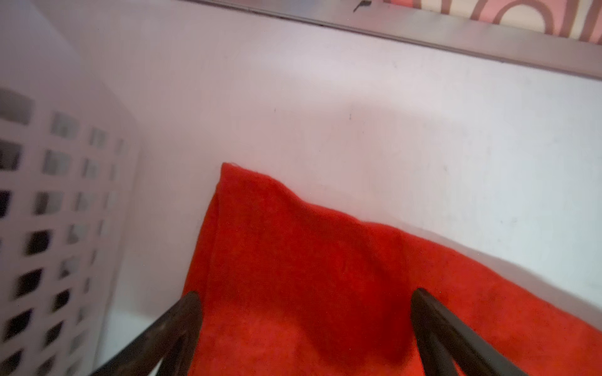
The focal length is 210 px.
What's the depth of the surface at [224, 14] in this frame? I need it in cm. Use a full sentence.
Relative to the camera, the surface at [224, 14] sits at a depth of 11.8 centimetres.
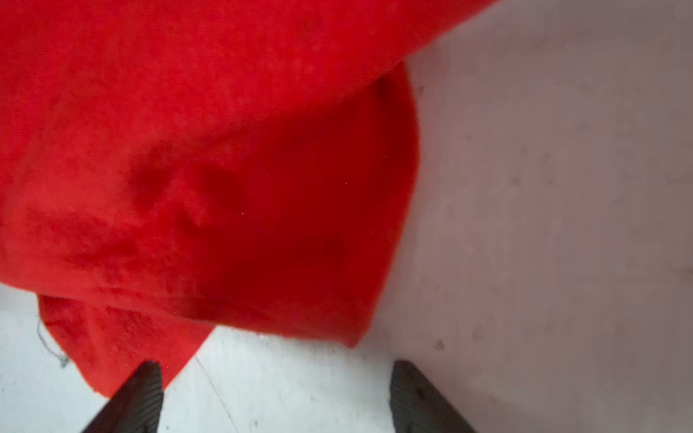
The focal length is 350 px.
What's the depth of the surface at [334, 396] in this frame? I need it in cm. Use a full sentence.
Relative to the camera, the surface at [334, 396] sits at a depth of 11.2 centimetres.
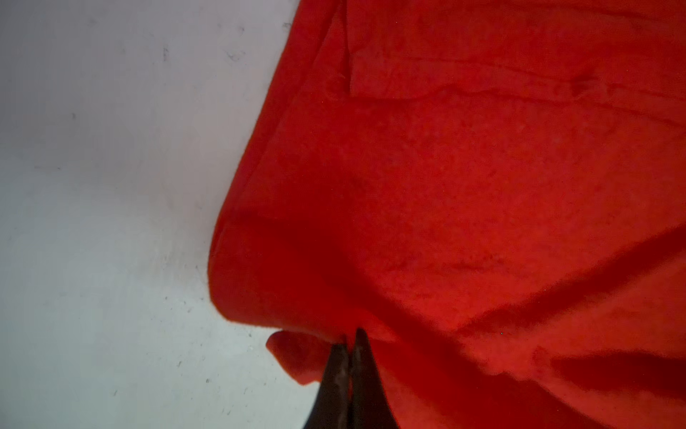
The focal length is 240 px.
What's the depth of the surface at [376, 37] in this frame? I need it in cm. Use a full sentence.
Relative to the camera, the surface at [376, 37] sits at a depth of 10.2 centimetres.
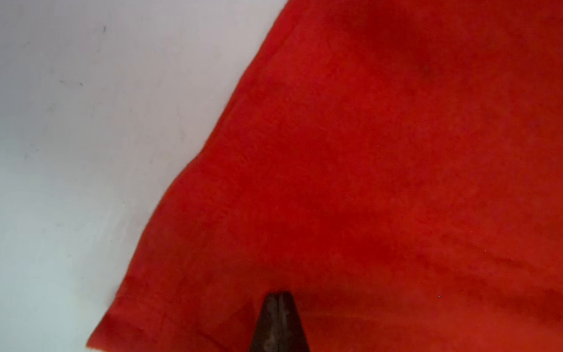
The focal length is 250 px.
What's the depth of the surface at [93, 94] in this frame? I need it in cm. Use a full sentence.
Relative to the camera, the surface at [93, 94] sits at a depth of 9.6 centimetres.
